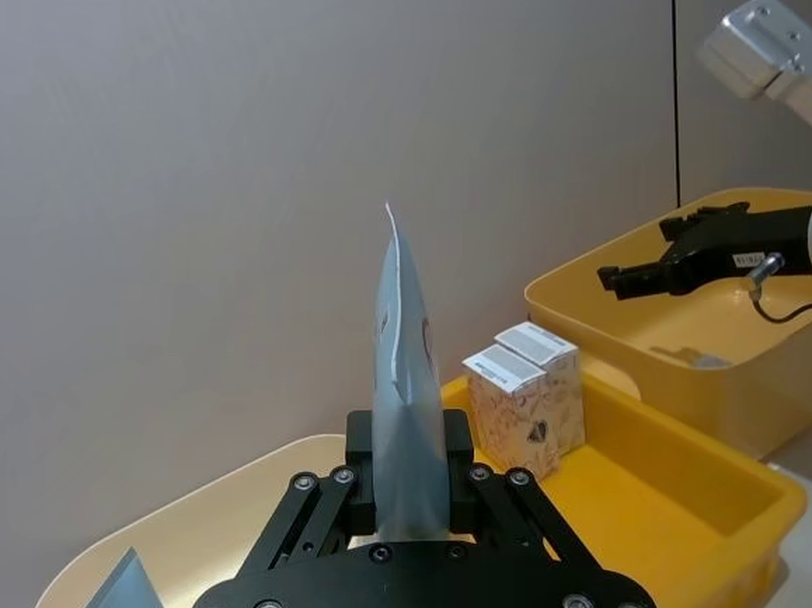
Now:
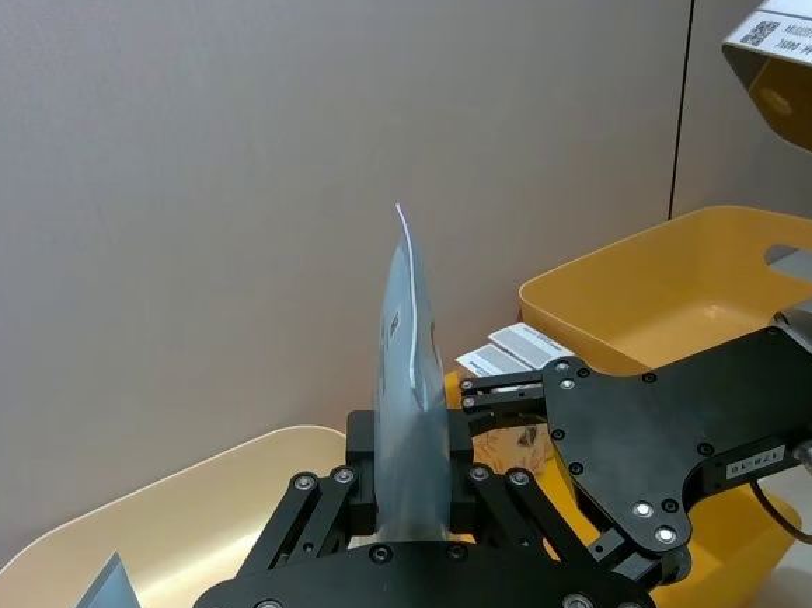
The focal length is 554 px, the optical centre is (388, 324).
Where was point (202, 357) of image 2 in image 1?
[220, 376]
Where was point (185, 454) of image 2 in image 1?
[213, 467]
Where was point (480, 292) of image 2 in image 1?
[486, 296]
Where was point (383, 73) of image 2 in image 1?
[366, 99]
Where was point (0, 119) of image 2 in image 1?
[26, 177]
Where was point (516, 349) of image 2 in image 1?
[522, 348]
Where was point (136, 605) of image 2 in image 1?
[155, 599]
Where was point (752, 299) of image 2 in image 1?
[775, 281]
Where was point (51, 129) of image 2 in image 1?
[68, 181]
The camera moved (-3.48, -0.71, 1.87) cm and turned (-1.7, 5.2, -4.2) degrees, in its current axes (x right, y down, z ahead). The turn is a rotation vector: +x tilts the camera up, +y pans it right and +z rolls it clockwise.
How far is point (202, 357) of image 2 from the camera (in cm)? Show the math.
Match in image 1: (220, 376)
Lens distortion: small
With the camera's turn undone = (220, 376) rotated by (1.7, -5.2, 4.2) degrees = (161, 346)
Shift in x = 161 − 202 = -41 px
Pixels from centre = 161 − 388 = -227 px
Depth = (focal length × move right − pixels from centre × move ahead) ÷ shift = (554 × (-3.48) − (-227) × 1.87) ÷ (-41) = (-1927.92 − (-424.49)) ÷ (-41) = -1503.43 ÷ (-41) = 36.7 cm
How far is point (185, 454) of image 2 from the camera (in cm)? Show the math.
Match in image 1: (213, 467)
Lens distortion: small
With the camera's turn undone = (213, 467) rotated by (1.7, -5.2, 4.2) degrees = (148, 439)
Shift in x = 148 − 185 = -37 px
Pixels from centre = 148 − 388 = -240 px
Depth = (focal length × move right − pixels from centre × move ahead) ÷ shift = (554 × (-3.48) − (-240) × 1.87) ÷ (-37) = (-1927.92 − (-448.8)) ÷ (-37) = -1479.12 ÷ (-37) = 40.0 cm
